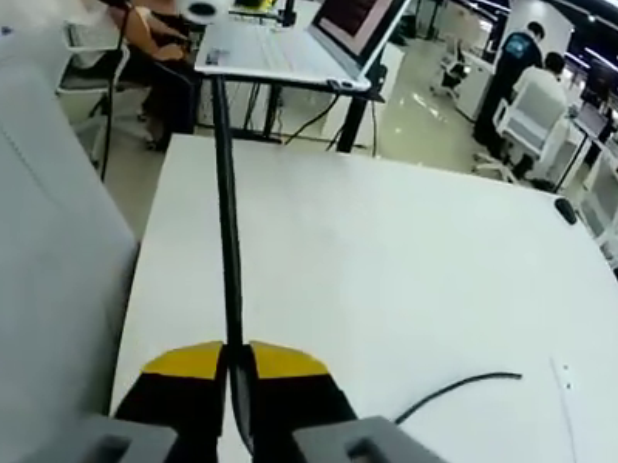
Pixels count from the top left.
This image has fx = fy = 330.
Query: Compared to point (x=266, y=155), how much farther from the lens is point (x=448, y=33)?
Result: 380.1cm
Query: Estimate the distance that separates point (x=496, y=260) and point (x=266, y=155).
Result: 43.4cm
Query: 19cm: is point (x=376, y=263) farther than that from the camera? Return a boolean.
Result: True
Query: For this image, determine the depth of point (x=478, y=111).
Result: 334.5cm
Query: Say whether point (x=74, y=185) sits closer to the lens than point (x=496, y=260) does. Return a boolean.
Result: True
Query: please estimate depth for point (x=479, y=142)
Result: 318.8cm
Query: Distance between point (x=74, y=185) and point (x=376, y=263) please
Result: 35.1cm
